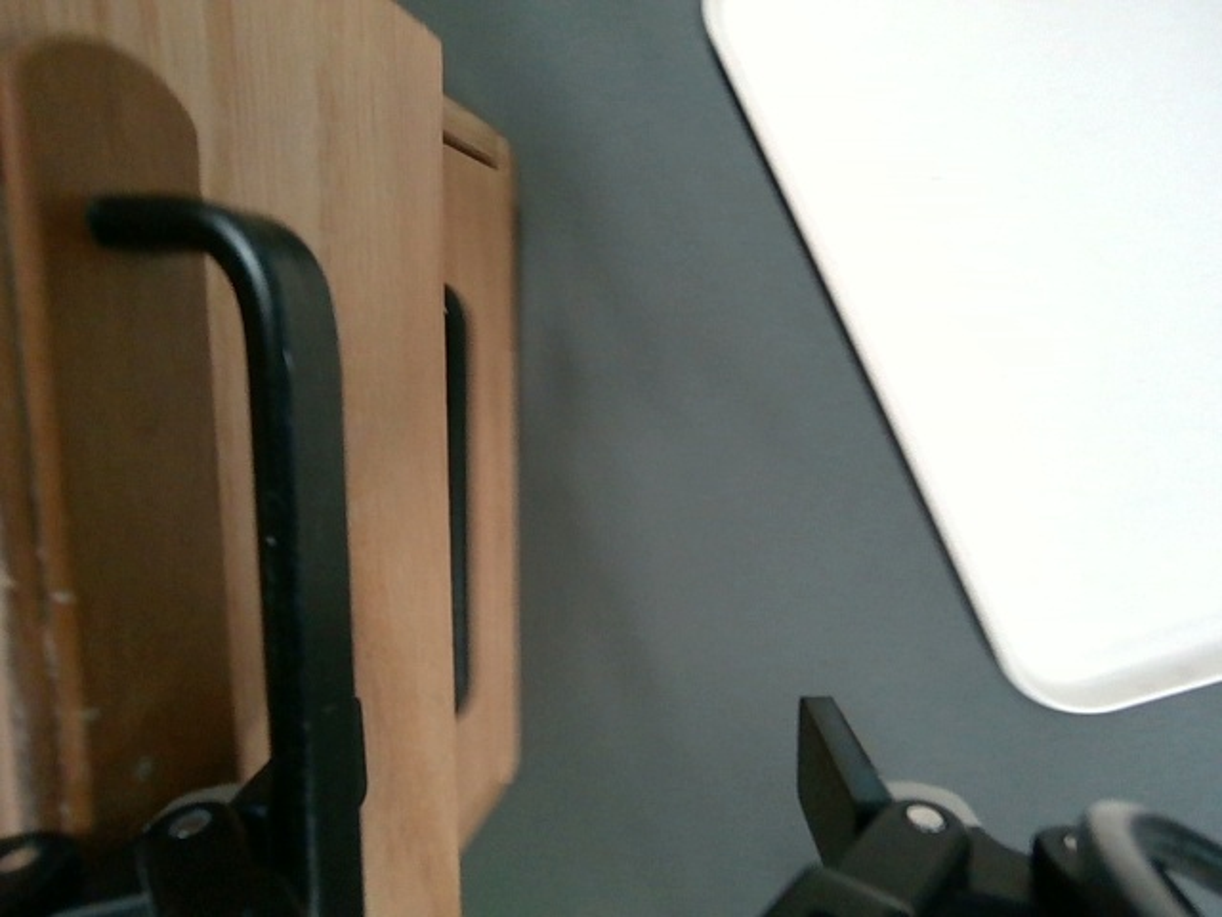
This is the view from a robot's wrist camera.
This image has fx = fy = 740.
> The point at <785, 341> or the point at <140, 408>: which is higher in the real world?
point at <140, 408>
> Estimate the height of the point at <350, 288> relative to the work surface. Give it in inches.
8.6
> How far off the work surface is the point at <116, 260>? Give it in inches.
10.5
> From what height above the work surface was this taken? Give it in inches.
14.2
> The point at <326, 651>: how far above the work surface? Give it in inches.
10.8
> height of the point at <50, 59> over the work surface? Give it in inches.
10.8
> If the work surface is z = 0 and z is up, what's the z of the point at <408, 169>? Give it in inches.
7.6
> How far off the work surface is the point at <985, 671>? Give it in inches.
0.0
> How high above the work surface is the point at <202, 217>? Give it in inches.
10.8
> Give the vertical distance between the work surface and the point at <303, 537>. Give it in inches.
10.9
